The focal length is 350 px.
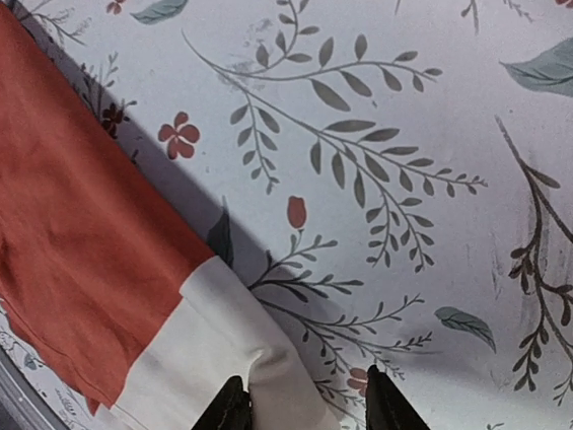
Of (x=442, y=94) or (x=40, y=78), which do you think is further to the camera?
(x=40, y=78)

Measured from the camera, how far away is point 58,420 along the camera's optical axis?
0.236 metres

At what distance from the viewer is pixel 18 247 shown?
0.165 meters

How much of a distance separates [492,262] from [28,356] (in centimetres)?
31.2

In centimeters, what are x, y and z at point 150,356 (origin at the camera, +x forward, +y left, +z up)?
(13.3, 5.9, -6.1)

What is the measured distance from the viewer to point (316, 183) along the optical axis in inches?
3.85

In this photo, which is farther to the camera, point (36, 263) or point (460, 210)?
point (36, 263)

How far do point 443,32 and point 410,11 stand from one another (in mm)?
11

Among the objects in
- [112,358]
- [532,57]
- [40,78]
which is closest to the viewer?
[532,57]

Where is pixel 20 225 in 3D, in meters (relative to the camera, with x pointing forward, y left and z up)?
(0.157, 0.151, -0.006)

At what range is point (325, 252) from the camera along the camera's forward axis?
0.101 meters

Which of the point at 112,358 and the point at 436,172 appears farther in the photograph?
the point at 112,358

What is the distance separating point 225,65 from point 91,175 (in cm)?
6.4

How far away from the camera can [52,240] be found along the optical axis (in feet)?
0.463

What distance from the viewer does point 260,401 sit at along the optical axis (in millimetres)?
95

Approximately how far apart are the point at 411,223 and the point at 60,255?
0.490 ft

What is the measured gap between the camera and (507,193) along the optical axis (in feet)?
0.259

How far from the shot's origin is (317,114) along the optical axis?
0.093m

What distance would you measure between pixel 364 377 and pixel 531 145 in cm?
8.9

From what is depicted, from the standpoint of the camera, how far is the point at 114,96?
119 mm

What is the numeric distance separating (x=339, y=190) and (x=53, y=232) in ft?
0.443

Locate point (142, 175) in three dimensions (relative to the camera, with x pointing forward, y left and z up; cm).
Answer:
(11.6, 5.1, 1.4)

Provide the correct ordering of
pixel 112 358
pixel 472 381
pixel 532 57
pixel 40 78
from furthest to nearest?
pixel 112 358, pixel 40 78, pixel 472 381, pixel 532 57
